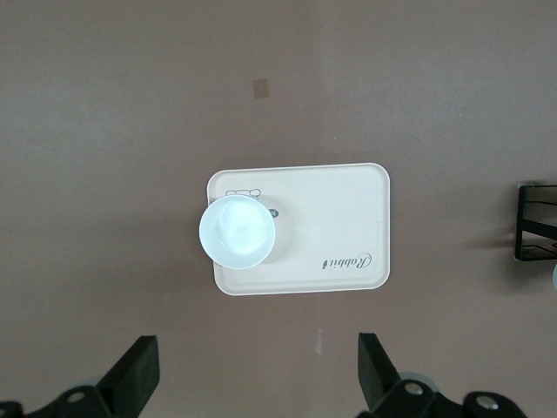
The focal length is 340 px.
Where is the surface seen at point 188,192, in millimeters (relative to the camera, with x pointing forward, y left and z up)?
(574, 158, 35)

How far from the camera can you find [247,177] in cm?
56.9

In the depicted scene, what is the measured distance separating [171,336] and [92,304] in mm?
155

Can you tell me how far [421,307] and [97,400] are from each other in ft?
1.97

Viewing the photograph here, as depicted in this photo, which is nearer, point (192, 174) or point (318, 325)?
point (192, 174)

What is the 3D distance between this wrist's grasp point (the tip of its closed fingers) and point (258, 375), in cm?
52.5

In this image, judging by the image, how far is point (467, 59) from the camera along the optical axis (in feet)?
1.76

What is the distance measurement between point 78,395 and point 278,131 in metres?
0.49

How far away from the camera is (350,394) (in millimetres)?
633

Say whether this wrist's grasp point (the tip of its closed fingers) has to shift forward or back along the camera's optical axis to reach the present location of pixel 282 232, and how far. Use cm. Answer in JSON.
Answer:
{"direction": "forward", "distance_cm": 41.9}

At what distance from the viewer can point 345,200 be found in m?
0.57

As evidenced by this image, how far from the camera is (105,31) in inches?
21.00

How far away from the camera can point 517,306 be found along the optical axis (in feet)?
1.98

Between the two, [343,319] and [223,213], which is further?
[343,319]

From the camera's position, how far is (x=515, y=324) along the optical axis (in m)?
0.61

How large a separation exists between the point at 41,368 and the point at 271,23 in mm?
741

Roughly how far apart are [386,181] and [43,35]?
604mm

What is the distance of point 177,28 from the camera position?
0.53 meters

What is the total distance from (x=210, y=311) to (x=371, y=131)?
0.42 m

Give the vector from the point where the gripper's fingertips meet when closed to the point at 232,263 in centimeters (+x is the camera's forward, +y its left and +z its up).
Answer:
(38.5, 6.8, -2.0)

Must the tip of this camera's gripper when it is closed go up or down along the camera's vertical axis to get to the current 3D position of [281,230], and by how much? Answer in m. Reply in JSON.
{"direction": "up", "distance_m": 0.032}

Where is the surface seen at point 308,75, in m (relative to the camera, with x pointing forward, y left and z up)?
(0.542, -0.044, 0.221)

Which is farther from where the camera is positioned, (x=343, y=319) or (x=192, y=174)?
(x=343, y=319)

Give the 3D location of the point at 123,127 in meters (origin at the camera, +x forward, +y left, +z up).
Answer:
(0.557, 0.263, 0.142)

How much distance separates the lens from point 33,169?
22.42 inches
